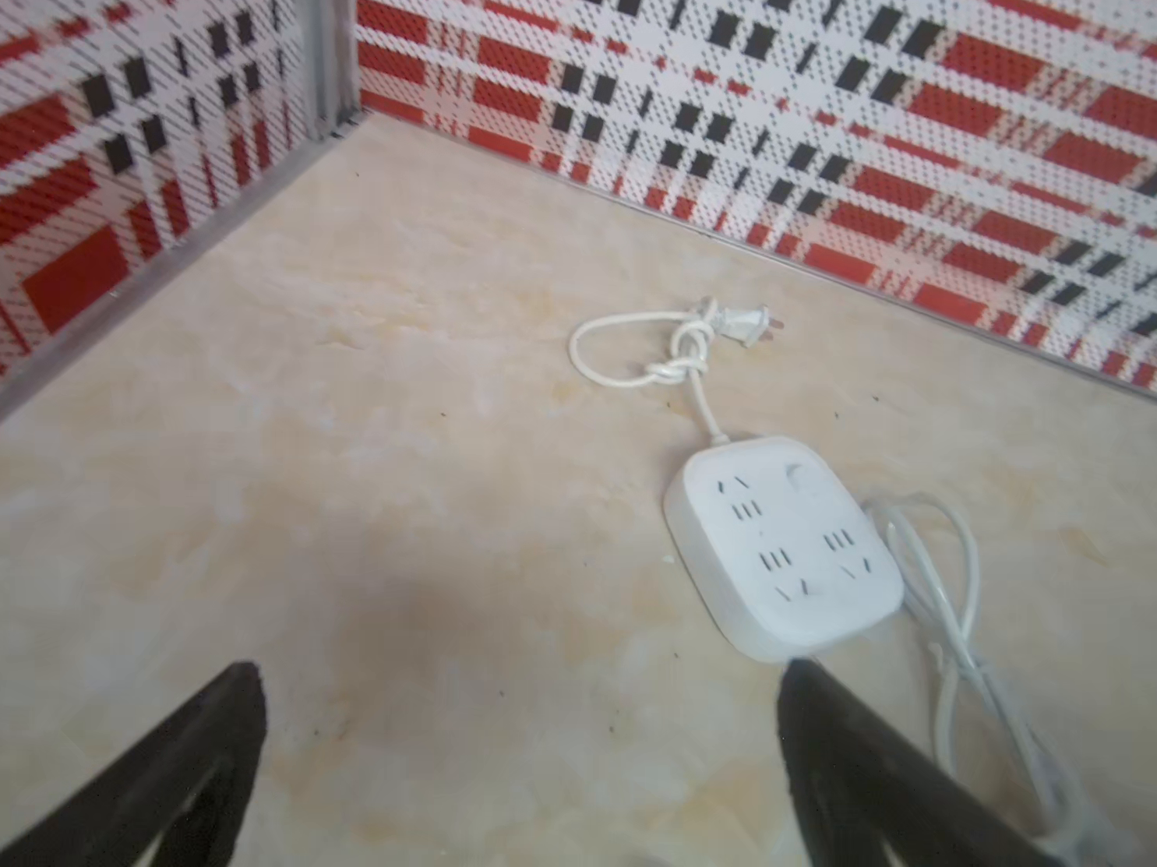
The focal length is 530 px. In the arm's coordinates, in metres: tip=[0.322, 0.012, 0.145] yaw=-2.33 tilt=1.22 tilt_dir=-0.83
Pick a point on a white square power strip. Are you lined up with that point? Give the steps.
White square power strip: pixel (791, 566)
Where the gripper would land if lowered straight down: (439, 812)
Error right in the picture ≈ 0.157 m
Error up in the picture ≈ 0.088 m
Picture right, in the arm's axes = (cos(yaw), sin(yaw)) = (cos(-2.33), sin(-2.33)) = (-0.688, -0.725)
Picture up, in the arm's axes = (-sin(yaw), cos(yaw)) = (0.725, -0.688)
Move = error right × picture right + error up × picture up = 0.157 × (-0.688, -0.725) + 0.088 × (0.725, -0.688) = (-0.044, -0.174) m
New position = tip + move = (0.322, 0.012) + (-0.044, -0.174) = (0.278, -0.162) m
Length of the move = √((-0.044)² + (-0.174)²) = 0.179 m
Lined up (within 0.02 m)? 0.179 ≥ 0.02, so no
